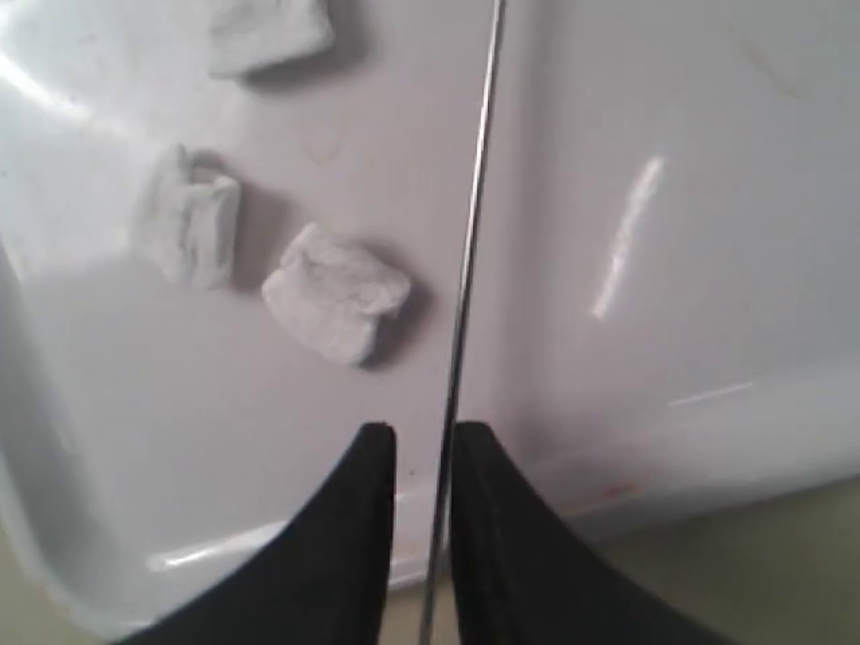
fingers to the thin grey metal skewer how far
(Unit: inches)
2.3
Compute the x-y correction (tool frame, no approach) needed to point the gripper at the small white soft chunk at (x=329, y=292). (Unit: inches)
left: 0.8 / up: 1.0
How far would the fingers have to move in a straight line to touch the white glossy plastic tray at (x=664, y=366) in inches?
2.1
Looking down the gripper's axis, how far ahead of the tips is the small white soft chunk at (x=329, y=292) in inches?
1.1
